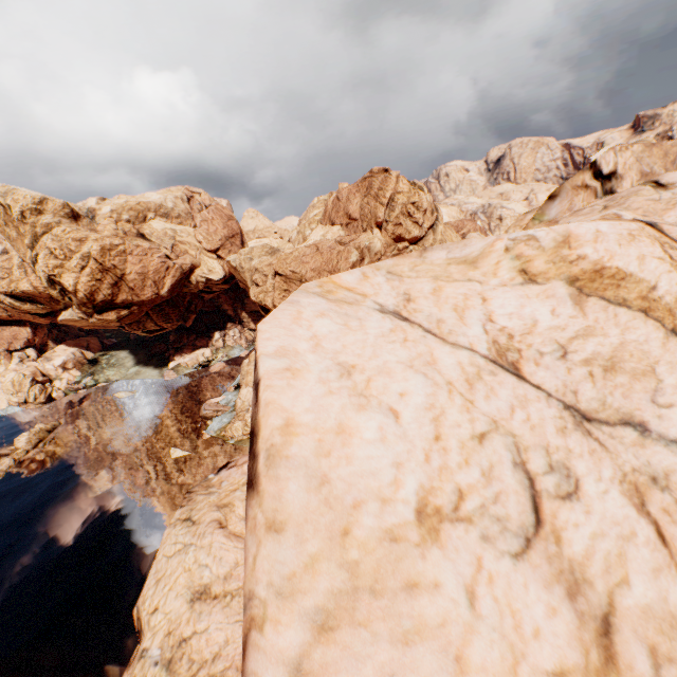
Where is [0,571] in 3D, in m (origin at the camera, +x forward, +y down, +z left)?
(35.34, 24.35, 35.29)

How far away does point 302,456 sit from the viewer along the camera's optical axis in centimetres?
452

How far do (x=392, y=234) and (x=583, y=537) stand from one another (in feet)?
214

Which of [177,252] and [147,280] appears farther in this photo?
[177,252]

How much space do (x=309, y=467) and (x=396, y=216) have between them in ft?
215

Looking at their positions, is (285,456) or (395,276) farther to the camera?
(395,276)

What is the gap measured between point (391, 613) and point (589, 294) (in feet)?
25.3

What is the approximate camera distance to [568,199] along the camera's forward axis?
49.0ft

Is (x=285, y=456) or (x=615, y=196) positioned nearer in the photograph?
(x=285, y=456)

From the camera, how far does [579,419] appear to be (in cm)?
645

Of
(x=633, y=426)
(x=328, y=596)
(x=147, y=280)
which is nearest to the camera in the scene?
(x=328, y=596)

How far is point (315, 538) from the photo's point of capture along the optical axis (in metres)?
4.12

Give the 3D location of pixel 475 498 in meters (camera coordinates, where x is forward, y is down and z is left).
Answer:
(4.96, 2.35, -2.01)

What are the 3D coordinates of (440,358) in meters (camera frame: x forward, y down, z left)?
(6.40, 0.37, -1.93)

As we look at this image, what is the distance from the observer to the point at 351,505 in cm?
433

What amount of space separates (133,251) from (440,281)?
71.8 meters

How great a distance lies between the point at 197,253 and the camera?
7675 cm

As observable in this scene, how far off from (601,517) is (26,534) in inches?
2248

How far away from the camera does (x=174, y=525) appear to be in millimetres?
18469

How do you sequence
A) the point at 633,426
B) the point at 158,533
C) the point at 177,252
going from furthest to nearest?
the point at 177,252, the point at 158,533, the point at 633,426

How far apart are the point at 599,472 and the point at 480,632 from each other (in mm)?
3673

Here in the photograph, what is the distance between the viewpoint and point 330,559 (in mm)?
4035

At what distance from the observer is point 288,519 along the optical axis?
4.19 m
